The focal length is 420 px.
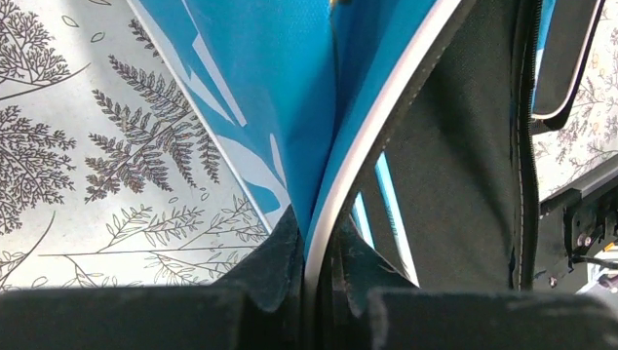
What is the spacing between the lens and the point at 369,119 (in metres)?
0.076

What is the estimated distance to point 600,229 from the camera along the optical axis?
17.07 inches

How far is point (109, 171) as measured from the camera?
210 mm

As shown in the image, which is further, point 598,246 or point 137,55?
point 598,246

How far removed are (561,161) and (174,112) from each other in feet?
1.193

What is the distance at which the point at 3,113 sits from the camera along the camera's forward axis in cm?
18.5

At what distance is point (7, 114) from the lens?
18.6 cm

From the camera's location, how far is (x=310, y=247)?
9.2cm

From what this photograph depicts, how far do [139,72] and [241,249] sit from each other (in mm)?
114

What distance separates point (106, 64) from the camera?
19.9 cm

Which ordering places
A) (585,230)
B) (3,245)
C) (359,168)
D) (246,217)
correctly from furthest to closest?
(585,230) → (246,217) → (3,245) → (359,168)

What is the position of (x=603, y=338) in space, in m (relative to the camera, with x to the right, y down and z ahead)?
(0.022, 0.012, 0.031)

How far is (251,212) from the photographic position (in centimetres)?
25.1

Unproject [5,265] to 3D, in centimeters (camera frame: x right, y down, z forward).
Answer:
(-13.9, 4.2, 19.9)

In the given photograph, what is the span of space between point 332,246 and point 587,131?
42.0cm

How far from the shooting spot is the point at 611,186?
17.02 inches

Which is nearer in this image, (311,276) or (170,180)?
(311,276)

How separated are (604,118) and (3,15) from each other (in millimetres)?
500

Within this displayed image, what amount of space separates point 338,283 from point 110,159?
16.8cm

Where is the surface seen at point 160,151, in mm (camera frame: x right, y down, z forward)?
(-77, -12, 220)

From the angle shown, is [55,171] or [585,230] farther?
[585,230]

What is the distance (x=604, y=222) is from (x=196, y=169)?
1.409 feet

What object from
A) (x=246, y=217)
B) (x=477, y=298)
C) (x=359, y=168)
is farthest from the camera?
(x=246, y=217)
